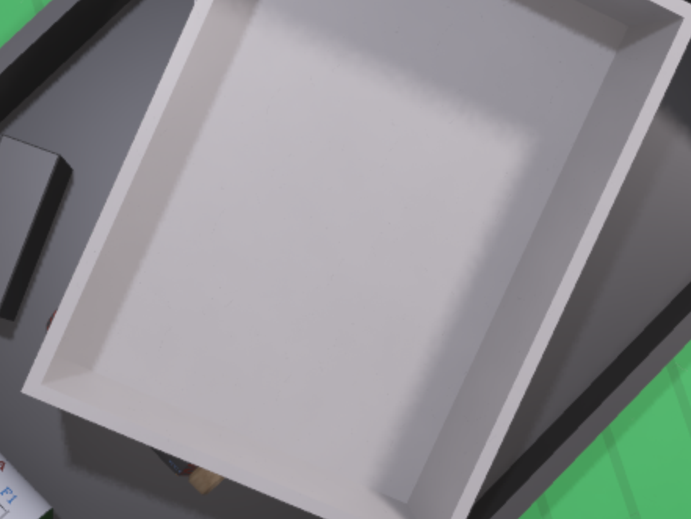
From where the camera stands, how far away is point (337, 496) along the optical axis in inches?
27.64

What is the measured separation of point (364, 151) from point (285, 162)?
45 millimetres

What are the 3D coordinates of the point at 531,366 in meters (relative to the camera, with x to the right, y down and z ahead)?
(0.096, 0.055, 0.682)

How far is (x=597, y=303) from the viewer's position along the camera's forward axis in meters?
0.83

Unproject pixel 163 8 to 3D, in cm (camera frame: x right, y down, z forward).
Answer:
(-11.7, -16.1, 83.4)

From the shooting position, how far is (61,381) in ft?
2.20

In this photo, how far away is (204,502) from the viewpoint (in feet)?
2.63

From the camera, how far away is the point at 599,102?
741mm

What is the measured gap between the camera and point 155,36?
831 millimetres

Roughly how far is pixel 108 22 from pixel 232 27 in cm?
14.7

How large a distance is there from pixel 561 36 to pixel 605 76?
0.03 meters

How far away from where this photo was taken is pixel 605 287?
83.2 cm

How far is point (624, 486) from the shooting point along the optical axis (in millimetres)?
823

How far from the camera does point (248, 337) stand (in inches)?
29.05

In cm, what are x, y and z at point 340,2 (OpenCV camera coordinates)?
(-0.3, -14.2, 72.3)
